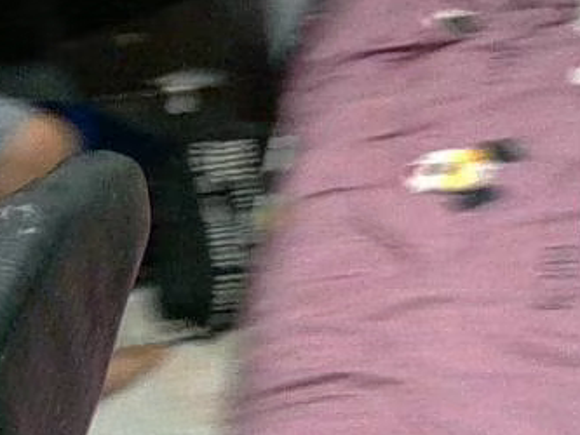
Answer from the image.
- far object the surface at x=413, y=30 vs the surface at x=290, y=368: surface at x=413, y=30
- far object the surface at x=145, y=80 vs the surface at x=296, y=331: surface at x=145, y=80
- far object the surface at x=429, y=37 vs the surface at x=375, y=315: surface at x=429, y=37
